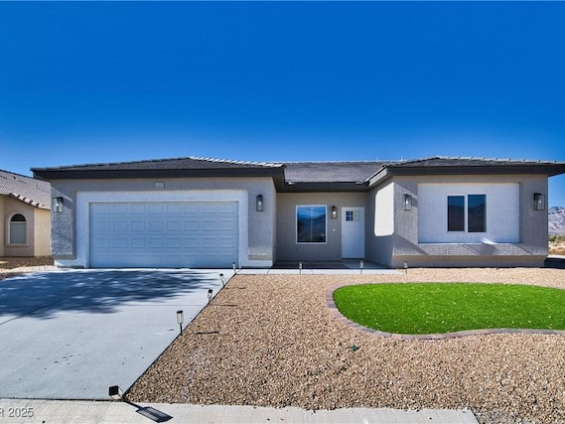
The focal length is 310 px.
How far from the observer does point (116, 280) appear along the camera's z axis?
9.26m

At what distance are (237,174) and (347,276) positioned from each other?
524 centimetres

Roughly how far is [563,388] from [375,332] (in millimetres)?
2134

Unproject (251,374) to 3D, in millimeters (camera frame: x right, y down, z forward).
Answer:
(-329, 1777, 3374)

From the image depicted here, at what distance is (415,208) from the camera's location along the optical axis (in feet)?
35.1

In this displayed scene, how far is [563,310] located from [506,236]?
598 centimetres

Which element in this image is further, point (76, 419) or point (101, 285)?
point (101, 285)

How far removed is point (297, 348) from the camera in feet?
13.4

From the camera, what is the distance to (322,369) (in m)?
3.45

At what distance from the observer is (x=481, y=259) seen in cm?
1079

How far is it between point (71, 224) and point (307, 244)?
9275mm

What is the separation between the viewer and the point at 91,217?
464 inches

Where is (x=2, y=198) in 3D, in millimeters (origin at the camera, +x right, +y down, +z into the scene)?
(-14429, -719, 16531)

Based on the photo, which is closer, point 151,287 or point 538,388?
point 538,388

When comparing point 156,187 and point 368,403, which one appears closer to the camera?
point 368,403

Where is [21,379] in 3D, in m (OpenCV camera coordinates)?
(-2.80, 1.80, 3.43)

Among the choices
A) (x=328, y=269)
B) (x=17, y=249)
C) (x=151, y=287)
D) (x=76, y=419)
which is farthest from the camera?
(x=17, y=249)

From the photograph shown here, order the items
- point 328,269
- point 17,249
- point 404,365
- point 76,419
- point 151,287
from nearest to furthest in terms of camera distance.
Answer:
point 76,419
point 404,365
point 151,287
point 328,269
point 17,249

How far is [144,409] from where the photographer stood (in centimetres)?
282

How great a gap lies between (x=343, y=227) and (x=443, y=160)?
5092mm

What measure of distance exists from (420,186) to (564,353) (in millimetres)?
7910

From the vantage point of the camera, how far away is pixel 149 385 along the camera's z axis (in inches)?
127

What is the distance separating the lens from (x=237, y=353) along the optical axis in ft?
13.0
